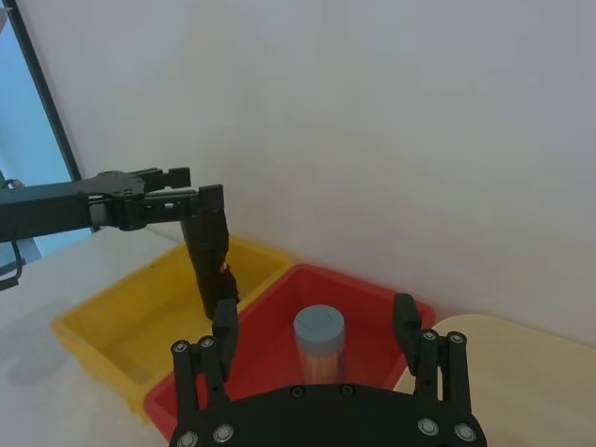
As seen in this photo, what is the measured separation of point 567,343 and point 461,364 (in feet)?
0.837

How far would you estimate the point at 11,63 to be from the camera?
74.9cm

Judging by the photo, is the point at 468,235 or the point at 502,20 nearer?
the point at 502,20

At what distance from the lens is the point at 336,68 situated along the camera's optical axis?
1.140ft

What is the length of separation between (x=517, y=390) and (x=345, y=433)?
34.0 cm

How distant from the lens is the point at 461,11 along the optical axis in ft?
0.858

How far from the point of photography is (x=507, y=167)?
11.72 inches

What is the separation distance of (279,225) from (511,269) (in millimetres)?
279

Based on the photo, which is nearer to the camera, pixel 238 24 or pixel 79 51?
pixel 238 24

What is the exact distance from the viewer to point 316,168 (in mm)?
422

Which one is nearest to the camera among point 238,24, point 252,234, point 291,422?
point 291,422

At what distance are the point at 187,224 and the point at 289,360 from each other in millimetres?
193

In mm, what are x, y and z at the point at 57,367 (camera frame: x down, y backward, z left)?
(176, -445, 293)

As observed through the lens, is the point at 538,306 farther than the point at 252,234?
No

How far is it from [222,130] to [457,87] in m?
0.297

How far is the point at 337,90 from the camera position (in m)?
0.359

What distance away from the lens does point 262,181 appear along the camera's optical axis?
0.486 m

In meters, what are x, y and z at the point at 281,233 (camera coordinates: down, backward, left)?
(0.014, -0.509, 0.023)

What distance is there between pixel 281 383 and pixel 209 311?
5.68 inches

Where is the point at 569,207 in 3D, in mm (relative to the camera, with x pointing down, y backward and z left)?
(-12, -284, -208)

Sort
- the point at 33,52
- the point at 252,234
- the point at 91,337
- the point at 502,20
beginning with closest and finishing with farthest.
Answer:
the point at 502,20 → the point at 91,337 → the point at 252,234 → the point at 33,52

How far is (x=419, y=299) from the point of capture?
16.47 inches

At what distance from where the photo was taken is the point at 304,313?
1.213 ft
